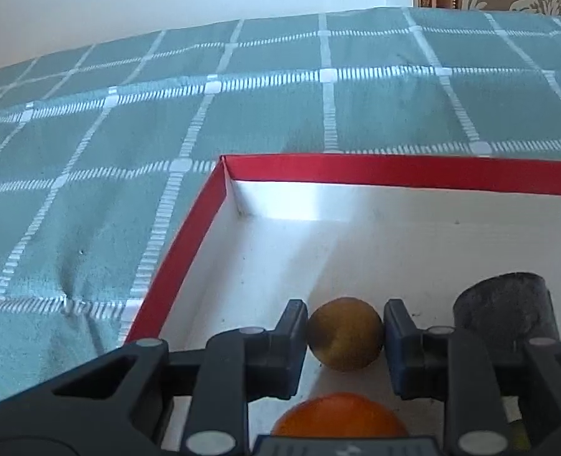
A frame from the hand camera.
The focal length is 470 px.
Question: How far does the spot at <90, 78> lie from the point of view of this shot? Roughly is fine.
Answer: Approx. 41 cm.

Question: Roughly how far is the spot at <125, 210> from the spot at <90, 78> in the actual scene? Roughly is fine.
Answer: Approx. 23 cm.

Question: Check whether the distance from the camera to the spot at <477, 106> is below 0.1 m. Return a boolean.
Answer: False

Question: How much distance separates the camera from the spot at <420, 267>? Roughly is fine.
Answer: Approx. 19 cm.

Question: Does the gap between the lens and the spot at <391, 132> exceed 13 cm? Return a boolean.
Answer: True

